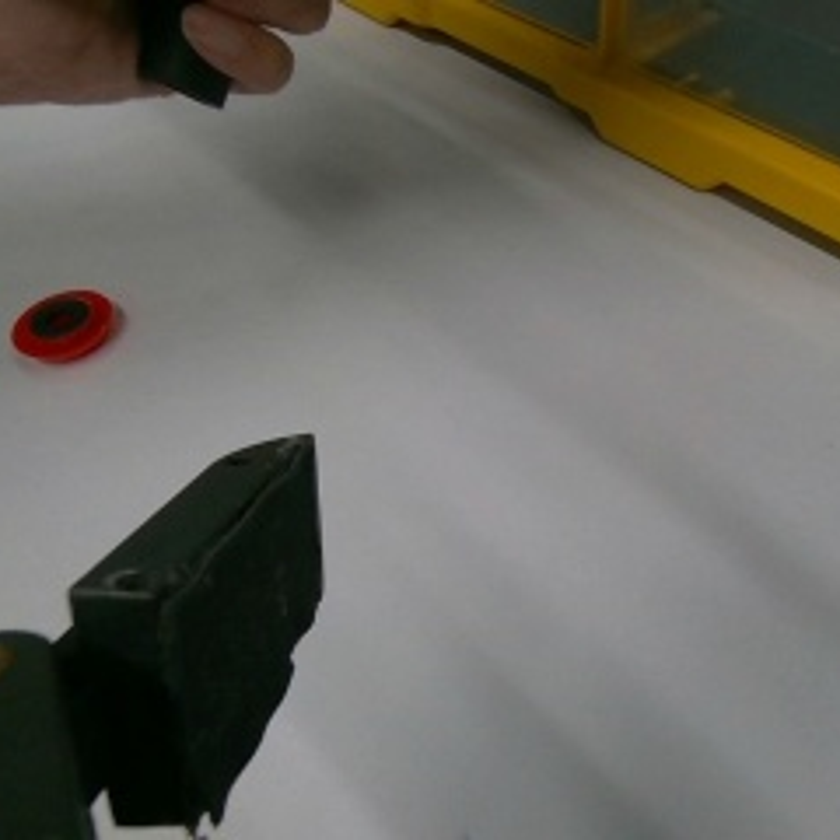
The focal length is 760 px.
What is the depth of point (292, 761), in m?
0.160
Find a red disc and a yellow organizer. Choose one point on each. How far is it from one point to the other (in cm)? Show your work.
Red disc: at (64, 327), depth ≈ 23.4 cm
Yellow organizer: at (838, 106), depth ≈ 23.3 cm
Gap in the image plane ≈ 24.9 cm
Depth gap = 23.4 - 23.3 = 0.1 cm
Straight-line distance = sqrt(gap in the image plane^2 + depth gap^2) = sqrt(24.9^2 + 0.1^2) = 24.9 cm
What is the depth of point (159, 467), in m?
0.208
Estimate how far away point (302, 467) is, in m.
0.089
